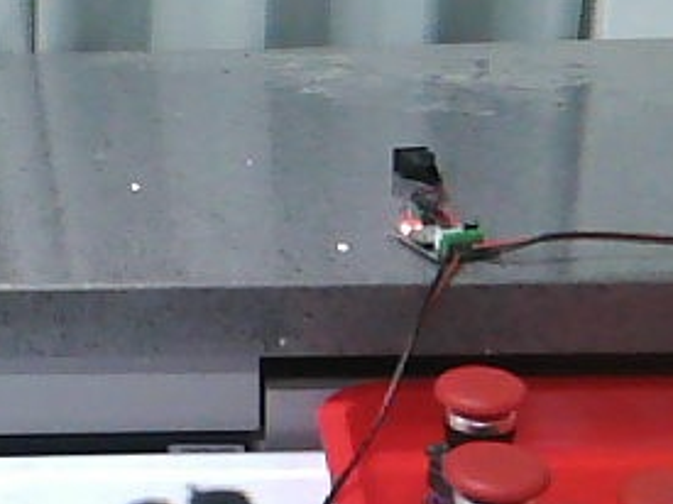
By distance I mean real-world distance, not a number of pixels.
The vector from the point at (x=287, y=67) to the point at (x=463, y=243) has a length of 50.1 centimeters.
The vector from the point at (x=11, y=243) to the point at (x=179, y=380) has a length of 11.6 centimeters.
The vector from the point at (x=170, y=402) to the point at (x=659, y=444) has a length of 24.0 centimeters.
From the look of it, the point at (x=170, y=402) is 60.1 centimeters from the camera.
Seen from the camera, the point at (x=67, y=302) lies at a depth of 56.0 centimeters.
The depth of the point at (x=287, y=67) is 106.1 centimeters.
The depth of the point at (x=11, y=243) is 61.4 centimeters.
